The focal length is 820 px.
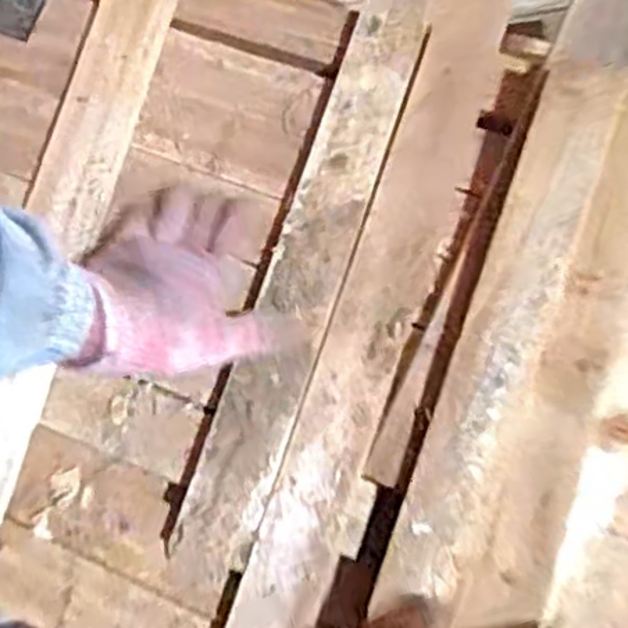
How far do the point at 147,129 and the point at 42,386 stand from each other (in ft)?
0.669

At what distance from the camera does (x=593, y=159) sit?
1.828 feet

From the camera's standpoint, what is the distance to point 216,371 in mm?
570

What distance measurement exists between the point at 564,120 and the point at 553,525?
0.877ft

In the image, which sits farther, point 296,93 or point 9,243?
point 296,93

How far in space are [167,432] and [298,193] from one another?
189mm

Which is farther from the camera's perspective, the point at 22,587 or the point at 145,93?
the point at 145,93

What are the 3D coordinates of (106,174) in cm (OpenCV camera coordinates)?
(-14.9, -10.0, 58.1)

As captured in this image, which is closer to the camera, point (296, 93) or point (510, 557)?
point (510, 557)

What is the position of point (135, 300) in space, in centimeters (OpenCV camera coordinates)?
(-9.8, -0.7, 44.8)

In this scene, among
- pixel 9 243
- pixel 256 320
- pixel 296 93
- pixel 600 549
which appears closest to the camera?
pixel 9 243

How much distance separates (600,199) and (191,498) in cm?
33.7

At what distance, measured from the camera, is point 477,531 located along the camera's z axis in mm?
517

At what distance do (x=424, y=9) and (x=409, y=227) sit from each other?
0.554ft

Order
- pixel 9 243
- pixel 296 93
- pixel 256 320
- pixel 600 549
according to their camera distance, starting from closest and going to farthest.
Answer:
pixel 9 243, pixel 256 320, pixel 600 549, pixel 296 93

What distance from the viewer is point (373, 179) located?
1.914 feet

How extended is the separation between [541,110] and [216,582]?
1.264ft

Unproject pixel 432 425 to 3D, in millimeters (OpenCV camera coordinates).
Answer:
(76, 72, 535)

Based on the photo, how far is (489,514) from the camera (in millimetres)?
520

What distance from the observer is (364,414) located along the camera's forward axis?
0.551m

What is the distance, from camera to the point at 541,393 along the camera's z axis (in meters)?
0.529

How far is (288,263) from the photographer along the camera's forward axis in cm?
56.8

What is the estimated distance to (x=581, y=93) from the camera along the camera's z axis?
56.0 cm
